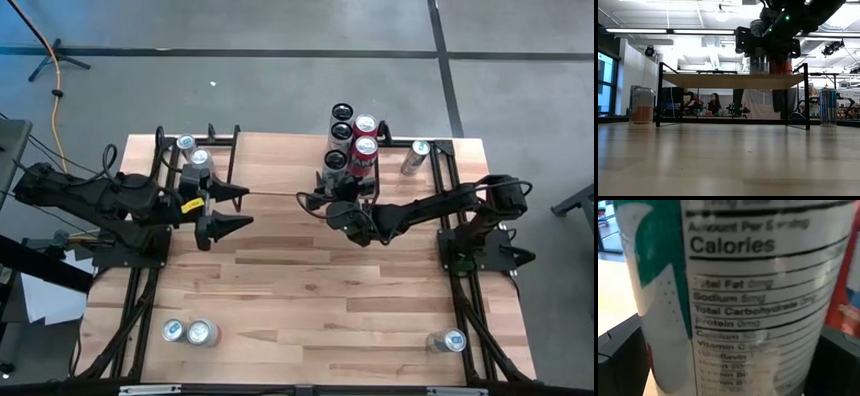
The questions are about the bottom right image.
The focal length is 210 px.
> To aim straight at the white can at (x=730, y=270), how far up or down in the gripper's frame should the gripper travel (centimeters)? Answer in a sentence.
Moving 4.1 cm up aligns it.
